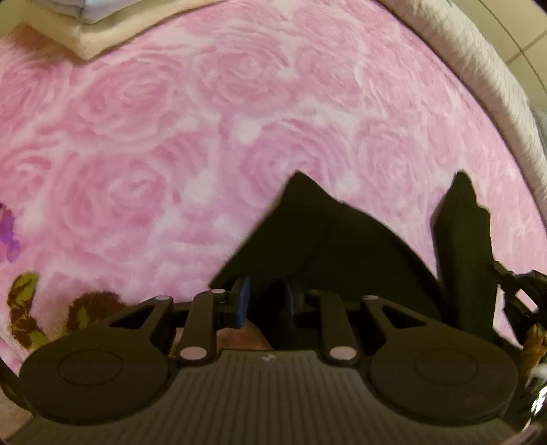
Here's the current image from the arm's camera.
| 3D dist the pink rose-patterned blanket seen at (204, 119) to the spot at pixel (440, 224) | 28.6cm |
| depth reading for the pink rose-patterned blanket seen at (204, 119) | 19.8cm |
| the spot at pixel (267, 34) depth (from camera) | 25.9cm |
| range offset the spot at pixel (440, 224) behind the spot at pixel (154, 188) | 9.1cm |
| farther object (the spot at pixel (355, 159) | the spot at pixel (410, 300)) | the spot at pixel (355, 159) |
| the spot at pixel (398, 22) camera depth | 44.3cm |
